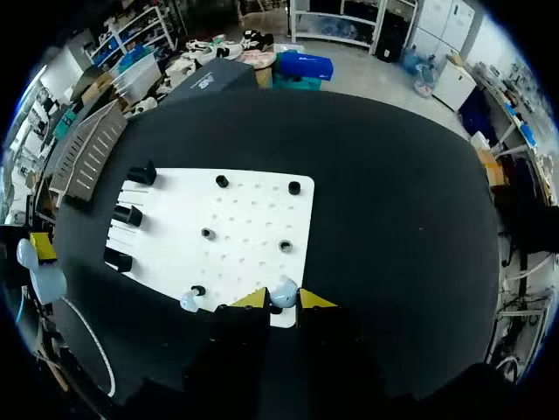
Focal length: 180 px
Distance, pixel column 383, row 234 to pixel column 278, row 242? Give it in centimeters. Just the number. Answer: 11.4
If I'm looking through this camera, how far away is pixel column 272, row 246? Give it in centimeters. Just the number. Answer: 17.6
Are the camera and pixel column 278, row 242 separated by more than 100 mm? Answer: yep
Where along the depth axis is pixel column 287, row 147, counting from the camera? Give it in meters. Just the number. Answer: 0.217
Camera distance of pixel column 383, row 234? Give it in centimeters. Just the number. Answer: 17.9
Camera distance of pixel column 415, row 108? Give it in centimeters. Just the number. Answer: 124.5
